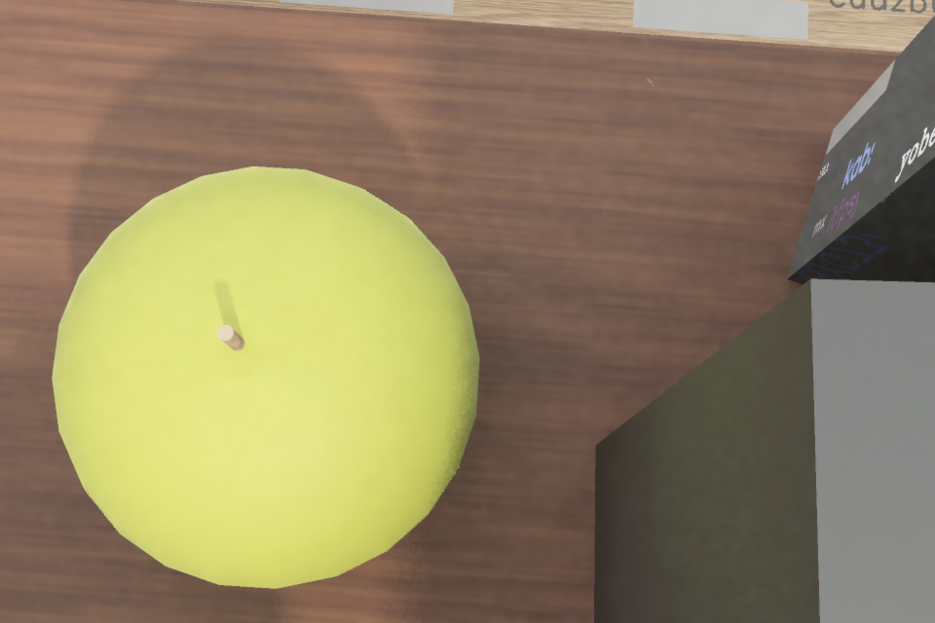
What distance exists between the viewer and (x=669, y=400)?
0.174 metres

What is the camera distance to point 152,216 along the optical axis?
0.706 ft

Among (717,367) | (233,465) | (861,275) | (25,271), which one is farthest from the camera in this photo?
(25,271)

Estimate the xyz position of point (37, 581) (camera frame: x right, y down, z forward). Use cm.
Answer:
(-9.5, 6.0, 26.4)

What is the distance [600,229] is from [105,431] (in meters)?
0.127

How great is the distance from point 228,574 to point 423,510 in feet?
0.121

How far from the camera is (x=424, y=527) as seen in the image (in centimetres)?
26.7

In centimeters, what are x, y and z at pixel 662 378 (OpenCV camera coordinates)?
(4.5, 1.5, 27.3)

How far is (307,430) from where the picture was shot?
19.9cm

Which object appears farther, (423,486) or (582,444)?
(582,444)

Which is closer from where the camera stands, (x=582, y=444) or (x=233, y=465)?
(x=233, y=465)

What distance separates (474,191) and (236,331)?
3.84 inches

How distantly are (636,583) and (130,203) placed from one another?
15.2 cm

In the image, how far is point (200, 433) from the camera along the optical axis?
0.198 meters

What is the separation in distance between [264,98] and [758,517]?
197mm

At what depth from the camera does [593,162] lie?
28.3 centimetres

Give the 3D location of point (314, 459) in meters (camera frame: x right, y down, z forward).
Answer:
(-0.026, 0.025, 0.200)

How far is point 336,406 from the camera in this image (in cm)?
20.0

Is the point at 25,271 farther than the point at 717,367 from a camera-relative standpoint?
Yes

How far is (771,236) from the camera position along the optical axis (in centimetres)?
28.0

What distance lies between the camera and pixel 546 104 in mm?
286

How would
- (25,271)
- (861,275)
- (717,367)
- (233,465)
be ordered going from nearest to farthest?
(717,367) < (233,465) < (861,275) < (25,271)
